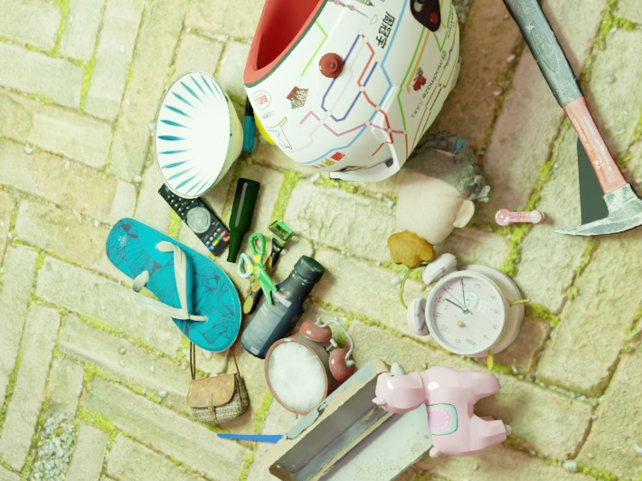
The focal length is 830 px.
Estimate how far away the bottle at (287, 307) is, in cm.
116.4
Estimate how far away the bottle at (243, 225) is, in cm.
120.2
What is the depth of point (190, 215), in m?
1.238
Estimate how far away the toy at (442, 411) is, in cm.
102.4
